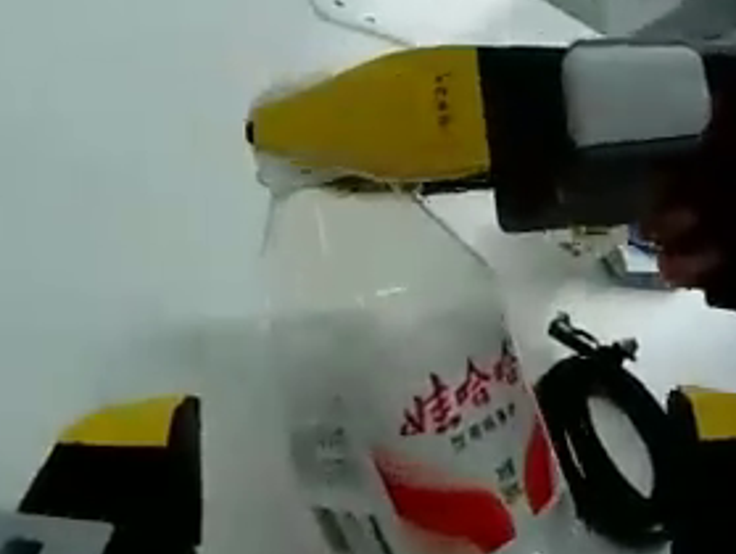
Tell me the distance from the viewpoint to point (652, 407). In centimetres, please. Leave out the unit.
27.2
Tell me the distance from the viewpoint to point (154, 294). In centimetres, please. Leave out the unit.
18.5
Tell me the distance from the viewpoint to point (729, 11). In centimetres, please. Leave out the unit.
11.9
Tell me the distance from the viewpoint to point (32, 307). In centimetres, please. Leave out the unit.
15.4
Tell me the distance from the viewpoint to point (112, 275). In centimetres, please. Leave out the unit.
17.9
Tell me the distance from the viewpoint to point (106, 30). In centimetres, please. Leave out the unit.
25.5
